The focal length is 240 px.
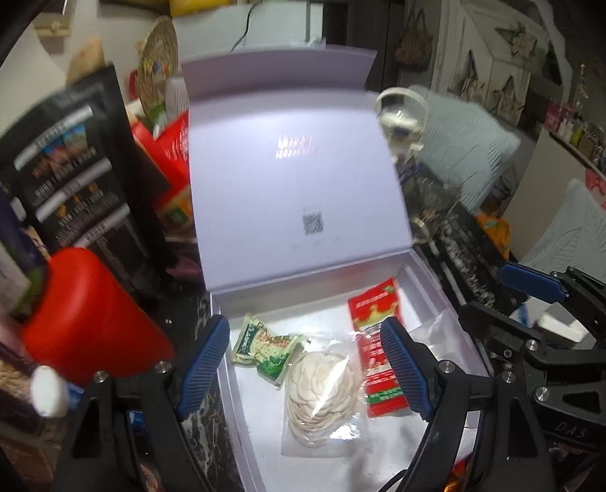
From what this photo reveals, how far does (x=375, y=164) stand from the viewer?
9.79 inches

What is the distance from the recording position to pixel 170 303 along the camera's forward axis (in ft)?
0.85

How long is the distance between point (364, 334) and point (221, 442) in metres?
0.18

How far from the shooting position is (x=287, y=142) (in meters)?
0.23

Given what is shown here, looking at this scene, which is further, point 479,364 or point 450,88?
point 450,88

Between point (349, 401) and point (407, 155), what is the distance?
1.181ft

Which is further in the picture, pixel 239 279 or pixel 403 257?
pixel 403 257

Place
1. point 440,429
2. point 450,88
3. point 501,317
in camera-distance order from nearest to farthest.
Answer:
1. point 440,429
2. point 501,317
3. point 450,88

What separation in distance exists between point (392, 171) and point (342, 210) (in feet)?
0.27

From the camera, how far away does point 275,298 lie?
0.783 ft

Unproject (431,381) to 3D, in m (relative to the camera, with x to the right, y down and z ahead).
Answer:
(0.044, 0.046, 0.063)

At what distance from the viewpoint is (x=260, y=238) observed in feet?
0.72

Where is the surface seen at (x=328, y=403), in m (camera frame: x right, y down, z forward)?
(0.022, 0.137, 0.173)

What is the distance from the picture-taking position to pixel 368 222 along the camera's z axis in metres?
0.24

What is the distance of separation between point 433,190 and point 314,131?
16.6cm

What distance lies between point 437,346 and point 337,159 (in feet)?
0.71

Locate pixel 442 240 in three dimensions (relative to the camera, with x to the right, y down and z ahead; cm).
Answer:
(23.4, -1.0, 34.9)

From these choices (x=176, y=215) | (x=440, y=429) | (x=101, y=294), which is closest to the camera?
(x=440, y=429)

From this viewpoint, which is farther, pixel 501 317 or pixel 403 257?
pixel 403 257

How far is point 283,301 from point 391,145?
0.974 ft

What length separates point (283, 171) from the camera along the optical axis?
22.8 centimetres

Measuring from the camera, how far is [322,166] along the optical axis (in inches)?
9.30

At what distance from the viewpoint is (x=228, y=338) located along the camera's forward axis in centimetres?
10.7
